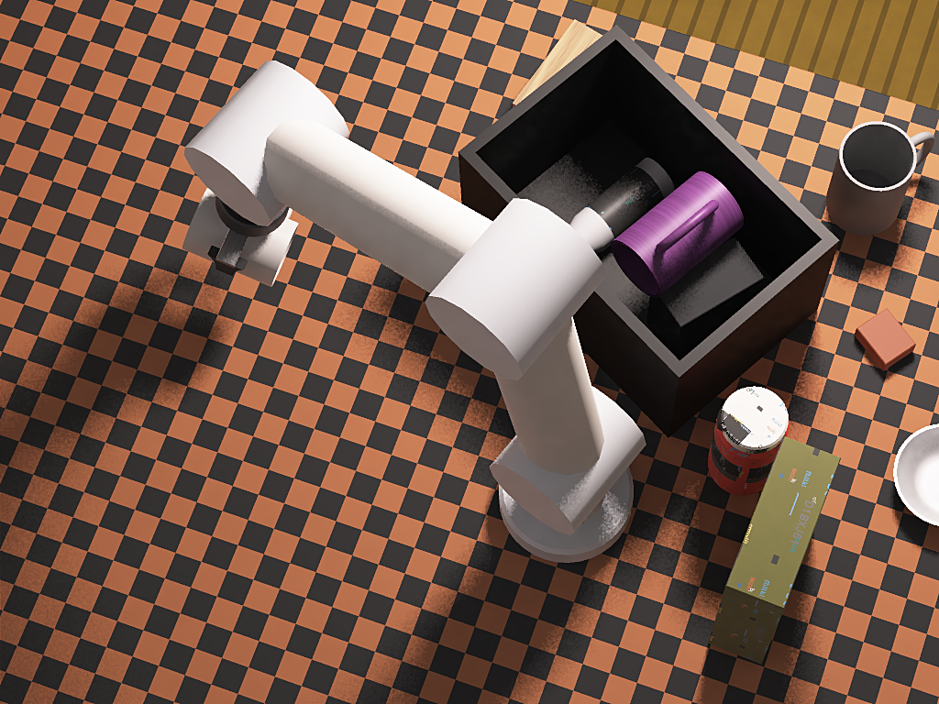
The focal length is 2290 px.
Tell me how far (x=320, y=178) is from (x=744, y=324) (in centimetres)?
43.6

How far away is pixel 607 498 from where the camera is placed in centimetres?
214.5

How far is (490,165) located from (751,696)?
55.5 centimetres

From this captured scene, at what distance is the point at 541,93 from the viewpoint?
2147 mm

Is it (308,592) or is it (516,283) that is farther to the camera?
(308,592)

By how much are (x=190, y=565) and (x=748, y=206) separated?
24.84 inches

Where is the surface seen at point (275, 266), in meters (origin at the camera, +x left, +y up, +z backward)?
(0.181, 0.080, -2.129)

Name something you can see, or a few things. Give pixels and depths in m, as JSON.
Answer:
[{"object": "bottle", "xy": [623, 204], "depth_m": 2.239}, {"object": "box", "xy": [773, 549], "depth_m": 1.947}]

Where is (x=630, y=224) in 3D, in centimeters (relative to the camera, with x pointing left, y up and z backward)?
(-15.8, 12.6, -224.8)

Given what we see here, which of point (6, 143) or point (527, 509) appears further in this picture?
point (6, 143)

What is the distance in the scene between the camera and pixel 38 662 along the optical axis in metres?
2.139

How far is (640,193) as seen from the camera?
7.361 ft

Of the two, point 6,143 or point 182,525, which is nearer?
point 182,525

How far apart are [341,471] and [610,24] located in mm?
552

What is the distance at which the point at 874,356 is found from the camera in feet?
7.273

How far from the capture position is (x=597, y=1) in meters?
3.373

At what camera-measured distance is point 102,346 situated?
2.250 m

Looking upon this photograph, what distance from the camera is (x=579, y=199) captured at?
2.290 metres
